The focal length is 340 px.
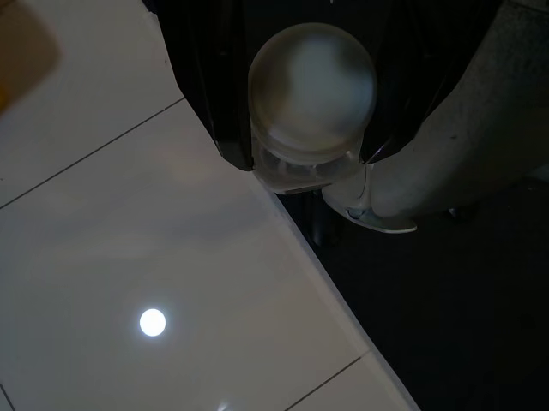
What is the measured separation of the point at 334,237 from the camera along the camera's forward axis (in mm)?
581

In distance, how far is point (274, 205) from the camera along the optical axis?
591 millimetres

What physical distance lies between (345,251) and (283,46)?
0.521 metres

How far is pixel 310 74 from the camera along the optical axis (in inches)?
3.66

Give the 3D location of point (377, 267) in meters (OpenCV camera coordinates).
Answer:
(0.177, 0.097, 0.590)

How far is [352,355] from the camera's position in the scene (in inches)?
22.48

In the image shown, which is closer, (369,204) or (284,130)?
(284,130)

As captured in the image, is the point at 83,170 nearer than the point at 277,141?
No

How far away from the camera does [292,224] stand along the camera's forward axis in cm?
59.0

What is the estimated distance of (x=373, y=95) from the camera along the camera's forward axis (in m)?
0.096

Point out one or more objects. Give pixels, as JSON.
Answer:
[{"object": "clear frosted bottle", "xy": [312, 86]}]

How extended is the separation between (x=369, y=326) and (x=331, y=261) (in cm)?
12.7

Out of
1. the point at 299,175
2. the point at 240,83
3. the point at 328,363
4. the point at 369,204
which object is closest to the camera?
the point at 240,83

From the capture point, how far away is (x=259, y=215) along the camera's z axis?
586 mm

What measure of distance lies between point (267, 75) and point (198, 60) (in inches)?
1.15

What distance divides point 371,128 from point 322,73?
0.022 metres

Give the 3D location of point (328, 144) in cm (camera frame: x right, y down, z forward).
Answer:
(1.5, -2.0, 10.0)

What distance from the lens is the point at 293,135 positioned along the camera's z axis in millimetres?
98
